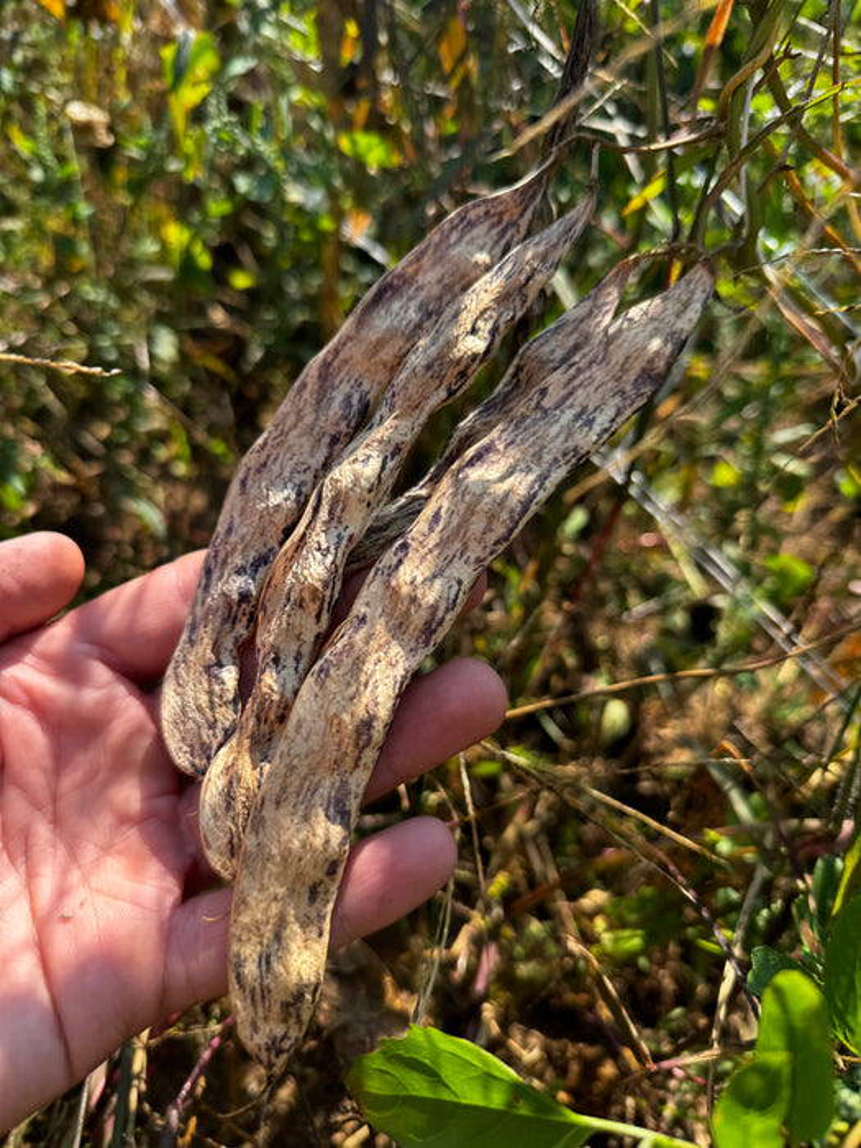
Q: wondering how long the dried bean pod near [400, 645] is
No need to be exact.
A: Approximately 170 mm.
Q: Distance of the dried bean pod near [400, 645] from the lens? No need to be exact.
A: Approximately 261 mm.
